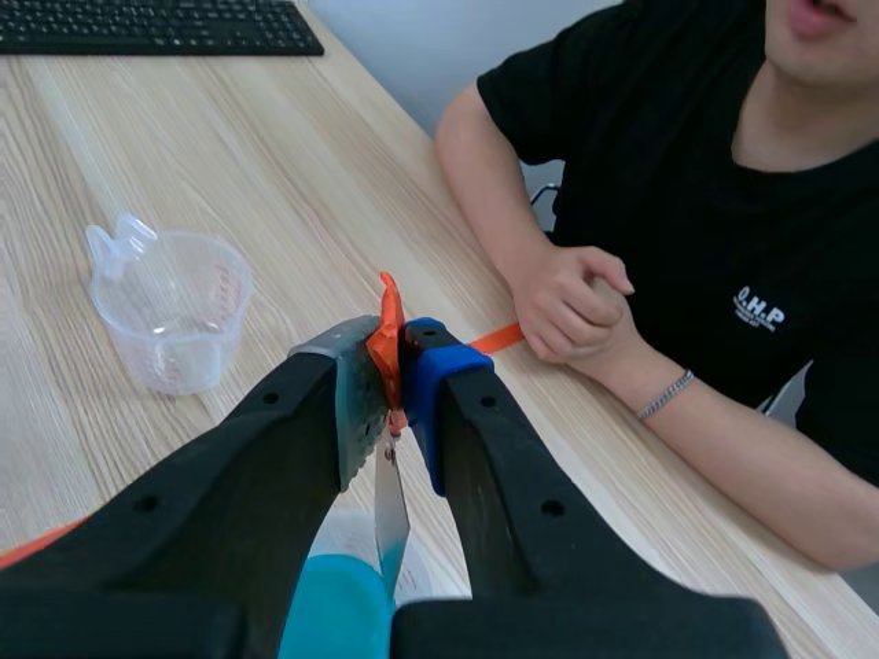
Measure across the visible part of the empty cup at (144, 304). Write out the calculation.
Physical span: about 9.1 cm
Opposite edges: (89, 291), (241, 328)
Span in the image = sqrt((241 - 89)^2 + (328 - 291)^2) = 156 px
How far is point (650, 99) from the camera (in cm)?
52.2
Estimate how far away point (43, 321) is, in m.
0.39
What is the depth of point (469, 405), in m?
0.09
